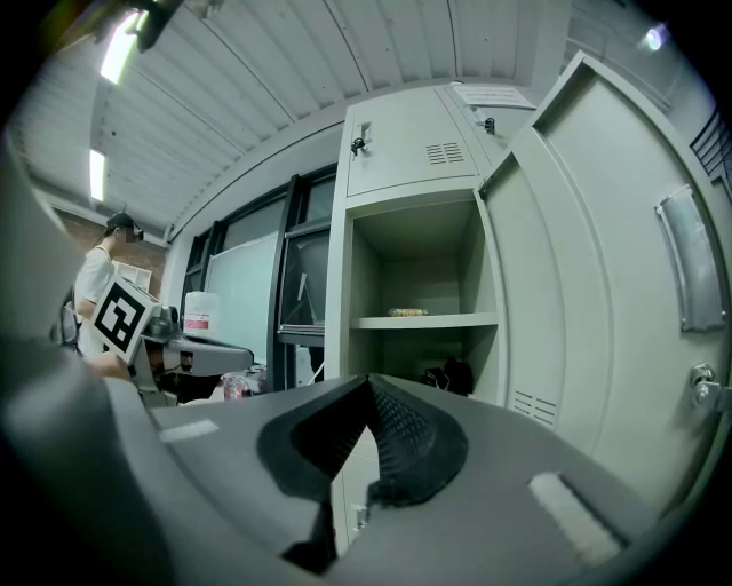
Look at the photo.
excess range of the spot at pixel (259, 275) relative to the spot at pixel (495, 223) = 1.24 metres
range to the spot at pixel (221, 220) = 1.98 metres
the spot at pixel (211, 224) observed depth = 2.03 metres
